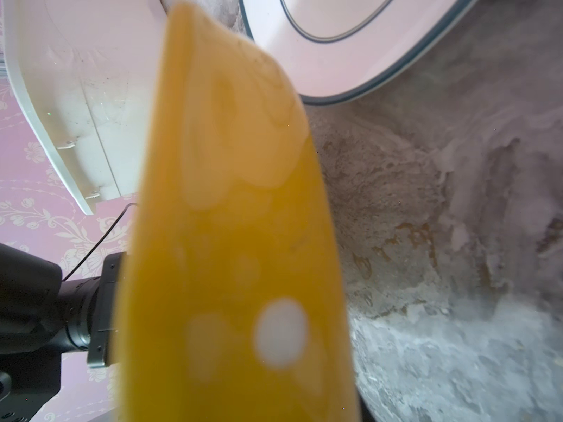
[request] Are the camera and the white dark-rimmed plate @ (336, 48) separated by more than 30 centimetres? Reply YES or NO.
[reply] NO.
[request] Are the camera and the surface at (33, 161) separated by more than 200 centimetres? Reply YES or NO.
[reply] NO.
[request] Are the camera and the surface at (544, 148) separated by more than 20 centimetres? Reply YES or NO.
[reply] NO.
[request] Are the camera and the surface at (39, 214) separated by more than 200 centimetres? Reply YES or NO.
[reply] NO.
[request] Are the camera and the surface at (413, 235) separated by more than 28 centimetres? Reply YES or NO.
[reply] NO.
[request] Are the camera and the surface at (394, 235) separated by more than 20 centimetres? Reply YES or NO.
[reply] NO.
